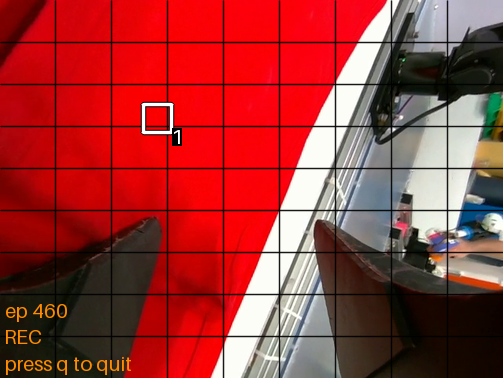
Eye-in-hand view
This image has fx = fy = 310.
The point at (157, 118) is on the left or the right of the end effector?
Left.
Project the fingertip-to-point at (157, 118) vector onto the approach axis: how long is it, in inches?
1.4 inches.
